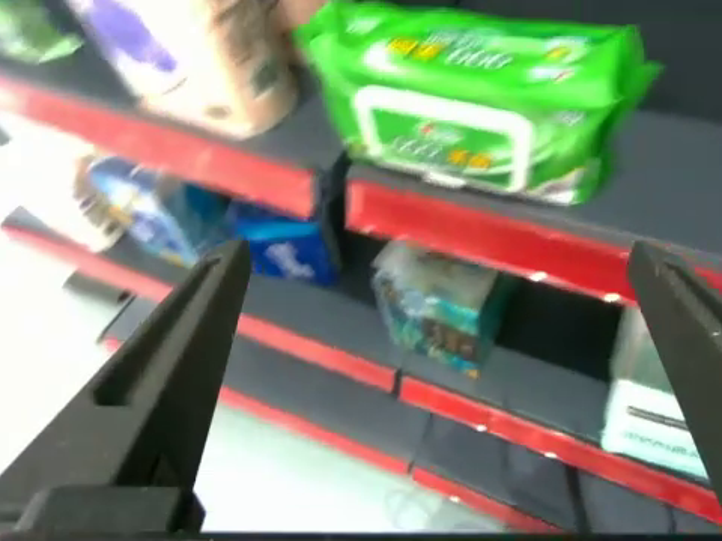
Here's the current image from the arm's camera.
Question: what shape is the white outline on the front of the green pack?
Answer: It's a rectangle with rounded corners.

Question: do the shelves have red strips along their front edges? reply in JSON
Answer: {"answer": "yes"}

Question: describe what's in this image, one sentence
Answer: A tilted gripper view of dark store-style shelves with red front edges, holding a bright green pack on the upper shelf and various packaged items around and below it.

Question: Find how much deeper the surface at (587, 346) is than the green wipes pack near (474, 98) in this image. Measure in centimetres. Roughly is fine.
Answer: 42 cm

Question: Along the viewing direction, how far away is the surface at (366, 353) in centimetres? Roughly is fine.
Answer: 80 cm

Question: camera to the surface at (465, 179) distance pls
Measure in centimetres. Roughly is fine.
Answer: 34 cm

